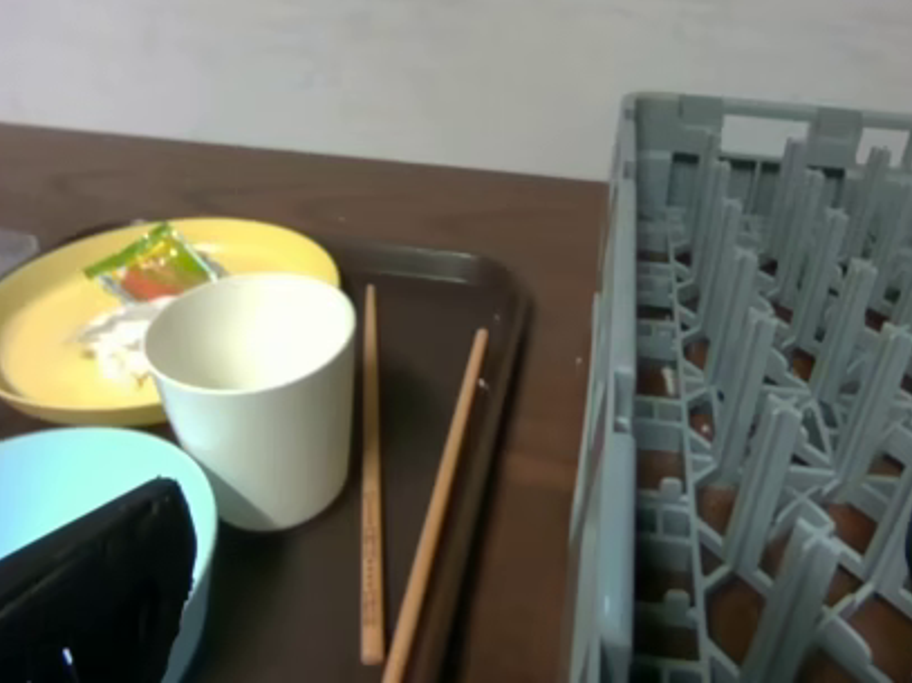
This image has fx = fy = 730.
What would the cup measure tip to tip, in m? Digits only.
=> 0.100
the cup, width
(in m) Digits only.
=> 0.064
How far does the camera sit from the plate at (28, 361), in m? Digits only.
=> 0.368
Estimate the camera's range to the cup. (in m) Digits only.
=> 0.308
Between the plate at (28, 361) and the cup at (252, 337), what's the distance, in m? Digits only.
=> 0.153
